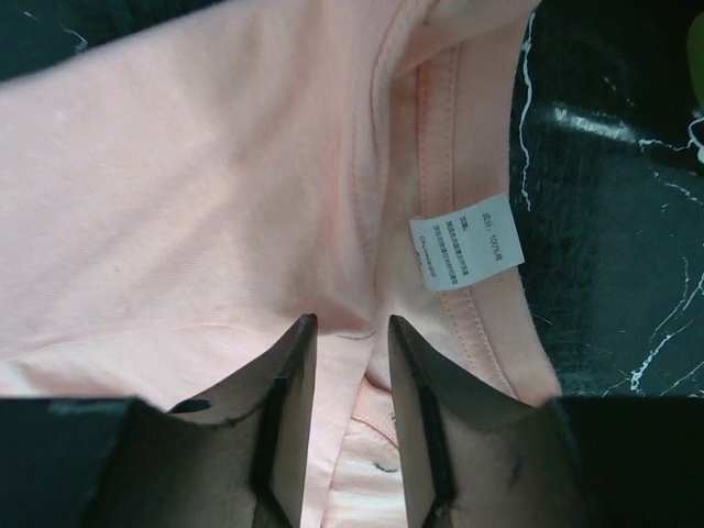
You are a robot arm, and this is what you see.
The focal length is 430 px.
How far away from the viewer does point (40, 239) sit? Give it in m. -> 0.156 m
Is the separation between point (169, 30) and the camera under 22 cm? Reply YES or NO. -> YES
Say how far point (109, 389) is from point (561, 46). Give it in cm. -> 22.1 cm
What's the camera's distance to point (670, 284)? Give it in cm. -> 14.6 cm
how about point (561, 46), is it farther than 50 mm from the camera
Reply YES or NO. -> YES
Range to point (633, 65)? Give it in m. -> 0.118 m
